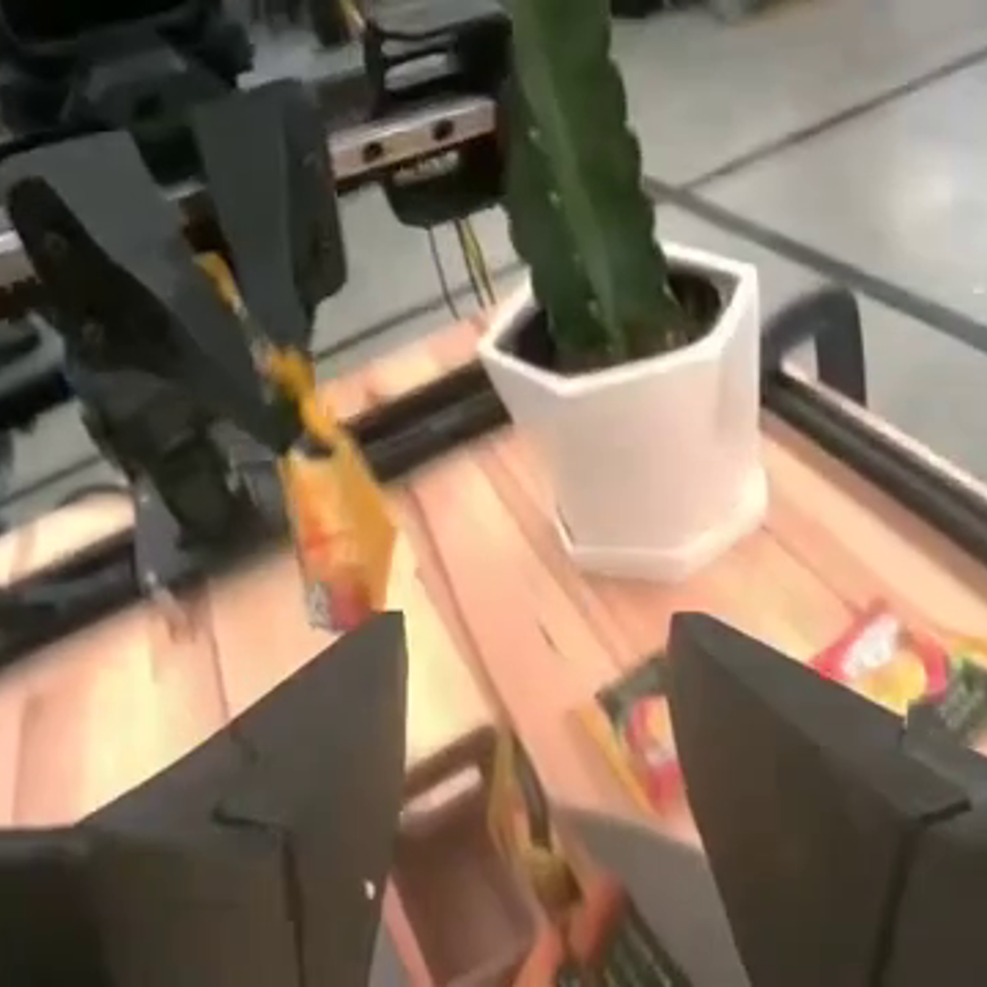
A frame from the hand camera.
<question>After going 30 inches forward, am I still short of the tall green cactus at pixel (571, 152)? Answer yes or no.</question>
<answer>No.</answer>
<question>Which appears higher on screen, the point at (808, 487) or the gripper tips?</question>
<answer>The point at (808, 487).</answer>
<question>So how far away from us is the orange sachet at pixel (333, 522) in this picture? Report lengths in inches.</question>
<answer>6.0 inches.</answer>
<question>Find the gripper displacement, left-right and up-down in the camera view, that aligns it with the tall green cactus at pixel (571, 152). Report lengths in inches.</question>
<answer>1.4 inches to the right, 2.4 inches up.</answer>
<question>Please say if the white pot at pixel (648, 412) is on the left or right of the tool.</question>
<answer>Right.</answer>
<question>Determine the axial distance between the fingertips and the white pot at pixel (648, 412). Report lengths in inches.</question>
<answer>12.3 inches.</answer>
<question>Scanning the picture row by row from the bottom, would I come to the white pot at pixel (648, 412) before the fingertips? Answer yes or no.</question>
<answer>No.</answer>
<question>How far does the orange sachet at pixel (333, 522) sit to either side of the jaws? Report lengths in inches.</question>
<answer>1.3 inches to the left.</answer>
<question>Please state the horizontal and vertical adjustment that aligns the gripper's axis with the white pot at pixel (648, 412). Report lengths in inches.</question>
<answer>3.0 inches to the right, 2.1 inches down.</answer>
